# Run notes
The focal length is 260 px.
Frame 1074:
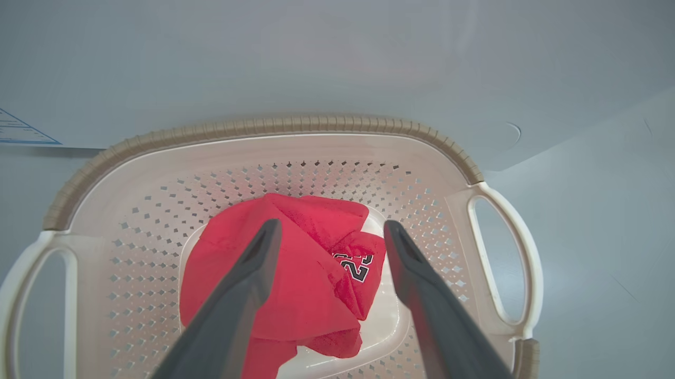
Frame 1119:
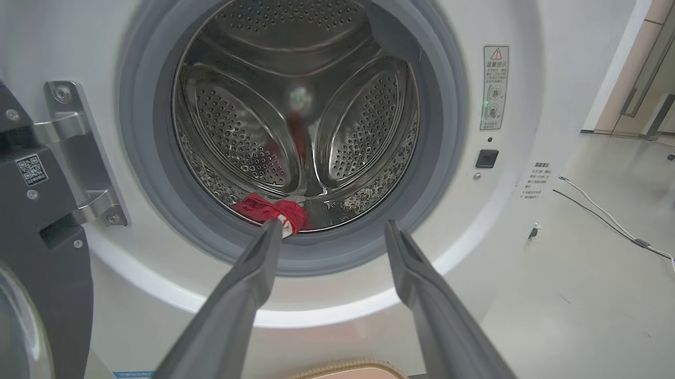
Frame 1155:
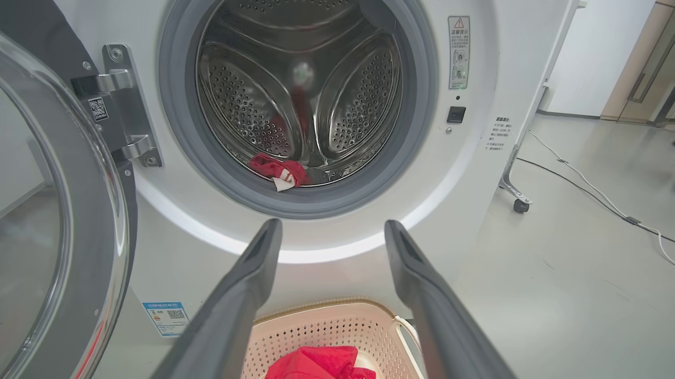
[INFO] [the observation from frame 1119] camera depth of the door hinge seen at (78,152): 201 millimetres.
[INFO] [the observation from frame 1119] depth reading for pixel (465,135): 256 millimetres.
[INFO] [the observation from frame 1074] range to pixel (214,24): 126 millimetres.
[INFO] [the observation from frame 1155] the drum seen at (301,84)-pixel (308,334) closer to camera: Pixel (308,334).
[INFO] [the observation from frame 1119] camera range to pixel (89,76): 187 millimetres.
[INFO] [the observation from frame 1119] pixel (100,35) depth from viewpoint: 176 millimetres.
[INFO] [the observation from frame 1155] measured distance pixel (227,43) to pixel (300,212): 433 millimetres.
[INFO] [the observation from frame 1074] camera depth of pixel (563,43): 150 millimetres.
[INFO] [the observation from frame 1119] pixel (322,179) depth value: 614 millimetres.
